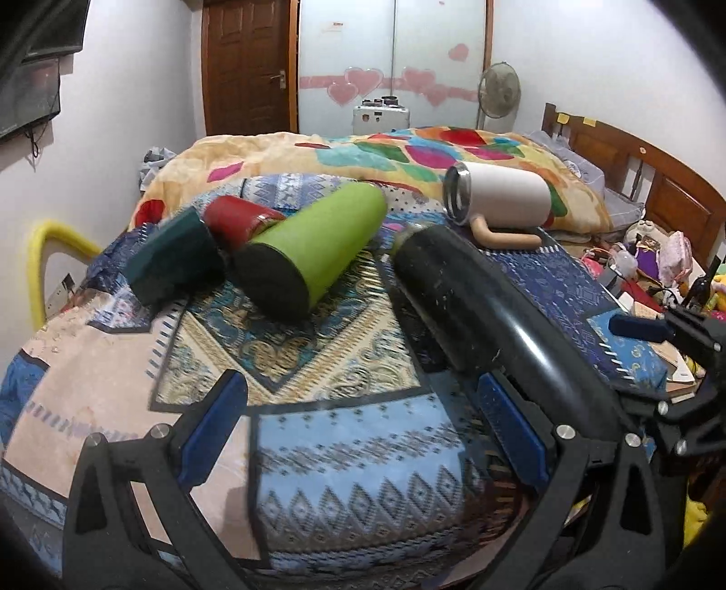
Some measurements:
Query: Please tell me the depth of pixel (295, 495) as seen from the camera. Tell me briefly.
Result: Looks like 106 millimeters.
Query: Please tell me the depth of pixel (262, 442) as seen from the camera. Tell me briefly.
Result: Looks like 128 millimeters.
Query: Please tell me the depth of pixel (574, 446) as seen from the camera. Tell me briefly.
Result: Looks like 54 millimeters.
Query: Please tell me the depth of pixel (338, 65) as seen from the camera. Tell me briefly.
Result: Looks like 1508 millimeters.
